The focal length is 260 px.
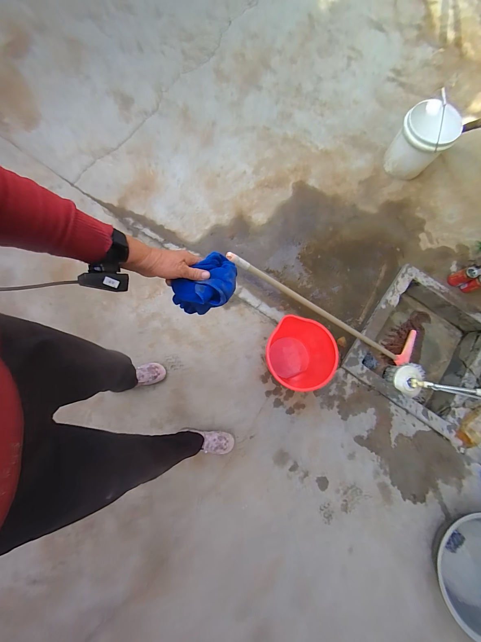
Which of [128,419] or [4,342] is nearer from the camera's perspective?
[4,342]

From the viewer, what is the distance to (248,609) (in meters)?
1.030

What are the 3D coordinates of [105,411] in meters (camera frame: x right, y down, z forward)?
(-0.597, 0.398, 1.131)

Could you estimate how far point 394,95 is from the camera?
1495 millimetres

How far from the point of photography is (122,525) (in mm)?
1058

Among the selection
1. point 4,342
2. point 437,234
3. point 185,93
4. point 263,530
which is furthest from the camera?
point 185,93

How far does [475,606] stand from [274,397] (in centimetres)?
104.7

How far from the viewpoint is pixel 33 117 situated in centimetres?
143.3

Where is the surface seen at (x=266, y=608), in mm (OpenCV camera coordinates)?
(103, 1149, 1027)

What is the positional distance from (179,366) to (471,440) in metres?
1.332

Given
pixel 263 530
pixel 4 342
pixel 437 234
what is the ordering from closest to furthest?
pixel 4 342
pixel 263 530
pixel 437 234

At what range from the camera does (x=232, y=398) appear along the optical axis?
1.151m

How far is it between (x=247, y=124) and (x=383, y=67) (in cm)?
86.0

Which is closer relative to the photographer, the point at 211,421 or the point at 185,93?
the point at 211,421

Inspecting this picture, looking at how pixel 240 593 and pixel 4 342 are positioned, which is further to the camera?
pixel 240 593

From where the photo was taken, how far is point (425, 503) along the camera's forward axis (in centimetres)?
107.0

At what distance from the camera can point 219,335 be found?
1.224 m

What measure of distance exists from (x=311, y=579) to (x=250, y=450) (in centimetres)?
53.1

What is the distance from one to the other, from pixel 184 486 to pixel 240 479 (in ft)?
0.779

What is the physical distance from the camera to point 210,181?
139.2 cm

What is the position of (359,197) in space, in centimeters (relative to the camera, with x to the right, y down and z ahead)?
(65.9, -68.1, 141.9)

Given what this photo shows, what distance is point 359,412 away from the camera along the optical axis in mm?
1149

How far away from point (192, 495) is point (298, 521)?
1.473 feet
